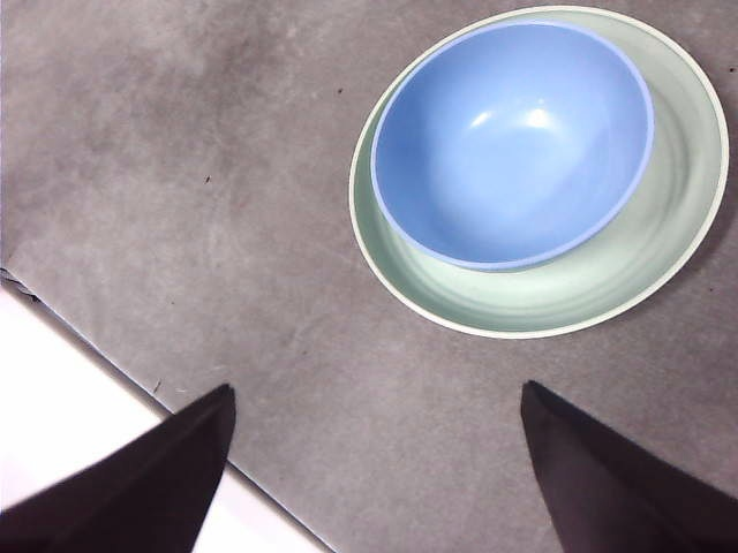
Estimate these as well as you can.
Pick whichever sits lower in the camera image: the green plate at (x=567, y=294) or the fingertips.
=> In the camera image, the fingertips appear lower than the green plate at (x=567, y=294).
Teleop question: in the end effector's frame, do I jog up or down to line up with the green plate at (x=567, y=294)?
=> Move the gripper down.
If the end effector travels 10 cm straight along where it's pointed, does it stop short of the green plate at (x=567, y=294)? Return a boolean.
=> True
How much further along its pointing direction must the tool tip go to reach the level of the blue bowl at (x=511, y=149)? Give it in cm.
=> 22.4 cm or so.
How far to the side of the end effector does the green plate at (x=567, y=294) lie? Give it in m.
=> It's 0.100 m right.
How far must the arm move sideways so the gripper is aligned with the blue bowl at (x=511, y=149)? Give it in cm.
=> 8.2 cm right, roughly.
